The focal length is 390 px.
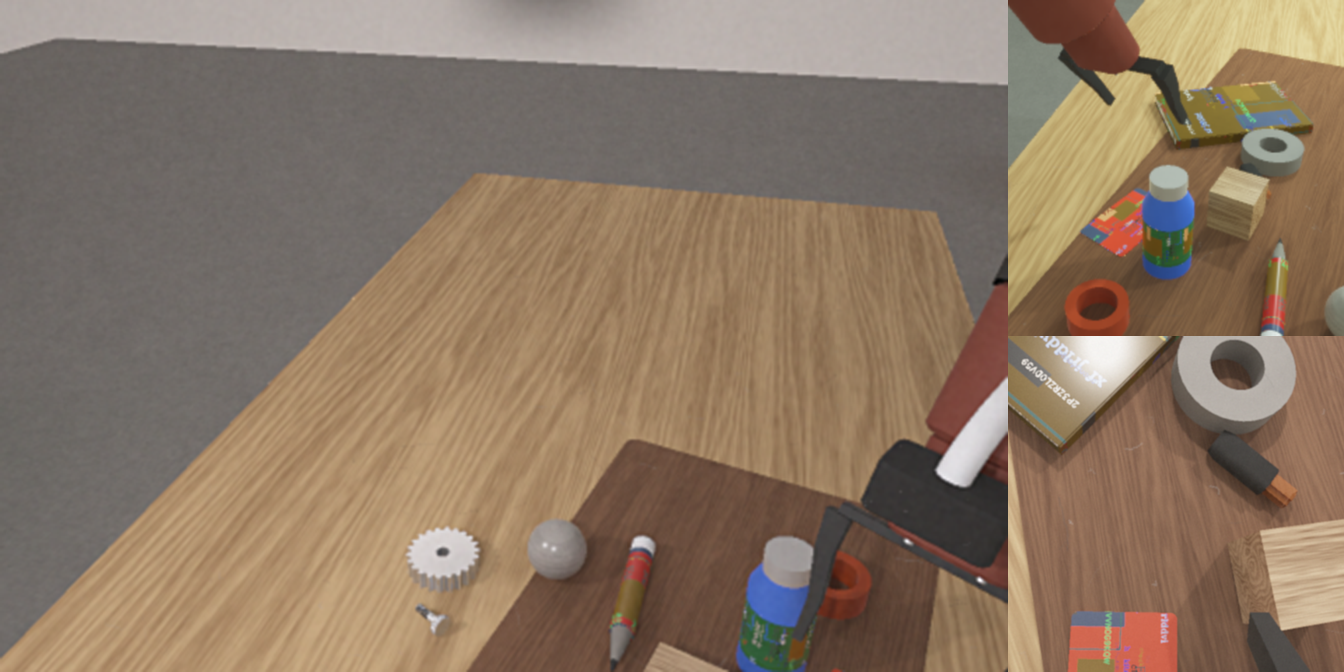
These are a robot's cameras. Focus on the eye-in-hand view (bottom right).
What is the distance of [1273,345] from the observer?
0.23 metres

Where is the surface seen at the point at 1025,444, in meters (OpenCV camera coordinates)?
(-0.083, -0.033, 0.209)

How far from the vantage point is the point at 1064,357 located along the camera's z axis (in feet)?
0.69

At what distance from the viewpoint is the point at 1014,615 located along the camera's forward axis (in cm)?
19.0

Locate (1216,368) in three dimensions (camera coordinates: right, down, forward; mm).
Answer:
(24, -83, 245)

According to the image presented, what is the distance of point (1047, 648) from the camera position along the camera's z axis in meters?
0.19

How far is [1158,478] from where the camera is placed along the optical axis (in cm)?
22.1

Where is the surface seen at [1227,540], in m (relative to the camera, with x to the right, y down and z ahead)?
(0.028, 0.020, 0.221)

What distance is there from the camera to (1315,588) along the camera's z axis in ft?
0.59

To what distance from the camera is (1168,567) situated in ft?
0.69

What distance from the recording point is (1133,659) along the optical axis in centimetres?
19.6

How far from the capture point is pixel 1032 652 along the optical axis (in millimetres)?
188

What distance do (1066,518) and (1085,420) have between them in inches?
2.11
